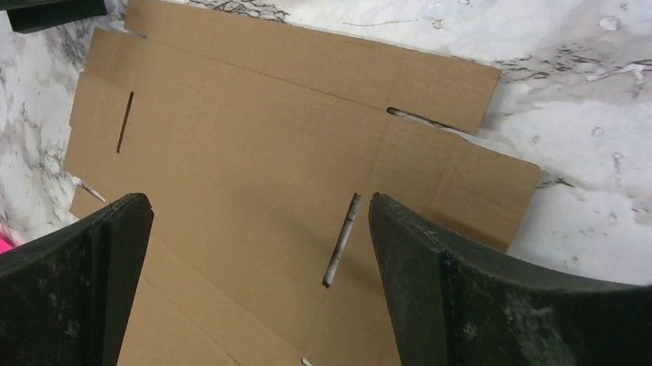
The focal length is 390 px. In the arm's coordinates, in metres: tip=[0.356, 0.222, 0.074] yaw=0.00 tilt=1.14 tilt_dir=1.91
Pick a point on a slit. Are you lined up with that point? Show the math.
Slit: pixel (353, 208)
Where the gripper would land if lowered vertically: (331, 204)
Offset right in the image ≈ 0.012 m
Offset up in the image ≈ -0.002 m
Image right, in the arm's axes = (cos(yaw), sin(yaw)) = (cos(0.00), sin(0.00)) = (1.000, 0.000)
Image up, in the arm's axes = (-sin(yaw), cos(yaw)) = (0.000, 1.000)
Move = offset right * image right + offset up * image up = 0.012 * (1.000, 0.000) + (-0.002) * (0.000, 1.000) = (0.012, -0.002) m
New position = tip + move = (0.356, 0.222) + (0.012, -0.002) = (0.368, 0.220) m
Length of the move = sqrt(0.012^2 + (-0.002)^2) = 0.012 m
Lined up (within 0.02 m)? 0.012 < 0.02, so yes
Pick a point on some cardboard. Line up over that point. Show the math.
Cardboard: pixel (249, 138)
Where the gripper would land if lowered vertically: (331, 204)
Offset right in the image ≈ -0.051 m
Offset up in the image ≈ 0.040 m
Image right, in the arm's axes = (cos(yaw), sin(yaw)) = (cos(0.00), sin(0.00)) = (1.000, 0.000)
Image up, in the arm's axes = (-sin(yaw), cos(yaw)) = (0.000, 1.000)
Move = offset right * image right + offset up * image up = -0.051 * (1.000, 0.000) + 0.040 * (0.000, 1.000) = (-0.051, 0.040) m
New position = tip + move = (0.356, 0.222) + (-0.051, 0.040) = (0.305, 0.262) m
Length of the move = sqrt((-0.051)^2 + 0.040^2) = 0.065 m
Lined up before the move (within 0.02 m)? 0.065 >= 0.02, so no
